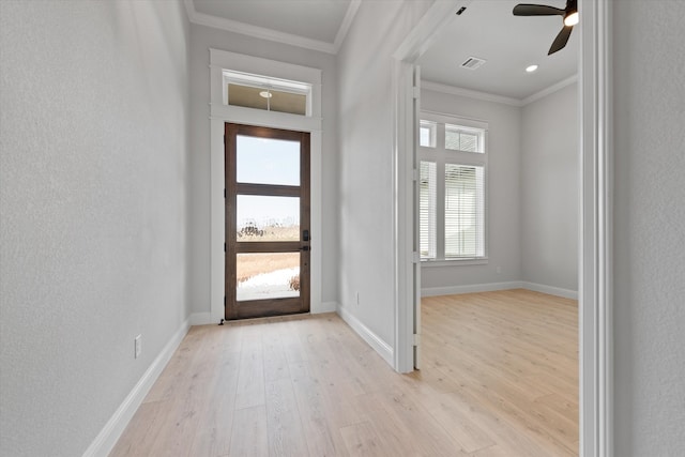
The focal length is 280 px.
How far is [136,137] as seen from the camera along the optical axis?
172 centimetres

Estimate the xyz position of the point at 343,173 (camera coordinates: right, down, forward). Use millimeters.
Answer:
(7, -683, 3441)

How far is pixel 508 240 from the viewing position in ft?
16.7

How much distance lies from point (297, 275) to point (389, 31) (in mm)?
2763

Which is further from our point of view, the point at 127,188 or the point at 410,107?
the point at 410,107

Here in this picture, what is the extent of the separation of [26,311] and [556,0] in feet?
15.6

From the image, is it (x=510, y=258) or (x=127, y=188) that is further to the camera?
(x=510, y=258)

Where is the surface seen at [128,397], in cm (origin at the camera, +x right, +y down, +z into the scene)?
(-122, 97, 158)

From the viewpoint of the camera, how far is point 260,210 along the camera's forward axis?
3.41m

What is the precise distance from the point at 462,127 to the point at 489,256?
2344 millimetres

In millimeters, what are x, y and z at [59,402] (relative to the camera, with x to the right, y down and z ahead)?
(-1049, 646, 1020)

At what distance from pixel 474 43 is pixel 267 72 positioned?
2.72 metres

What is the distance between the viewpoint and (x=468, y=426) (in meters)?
1.52

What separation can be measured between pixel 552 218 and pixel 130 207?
18.7ft

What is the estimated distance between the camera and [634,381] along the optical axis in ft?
2.65

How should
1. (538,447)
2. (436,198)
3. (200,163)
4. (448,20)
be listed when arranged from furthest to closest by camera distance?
1. (436,198)
2. (200,163)
3. (448,20)
4. (538,447)

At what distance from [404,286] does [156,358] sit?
191cm

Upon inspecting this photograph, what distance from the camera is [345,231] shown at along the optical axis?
132 inches

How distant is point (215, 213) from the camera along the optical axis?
3.22m

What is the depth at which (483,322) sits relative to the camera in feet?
10.8

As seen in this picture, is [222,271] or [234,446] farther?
[222,271]

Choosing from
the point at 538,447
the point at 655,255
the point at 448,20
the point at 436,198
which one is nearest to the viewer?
the point at 655,255

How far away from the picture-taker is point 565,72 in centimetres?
424
